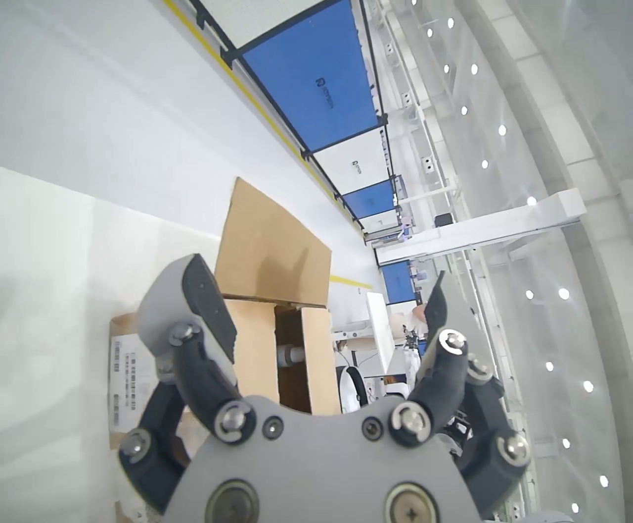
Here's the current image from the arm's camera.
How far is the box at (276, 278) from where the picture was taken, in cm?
Estimated at 31 cm.

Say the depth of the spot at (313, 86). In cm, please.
About 219 cm.

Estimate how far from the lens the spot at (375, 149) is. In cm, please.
Estimated at 318 cm.

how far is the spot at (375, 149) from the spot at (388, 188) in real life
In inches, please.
Roughly 48 in in a straight line.

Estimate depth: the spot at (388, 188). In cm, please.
The camera is 428 cm from the spot at (388, 188).

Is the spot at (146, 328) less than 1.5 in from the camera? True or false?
false

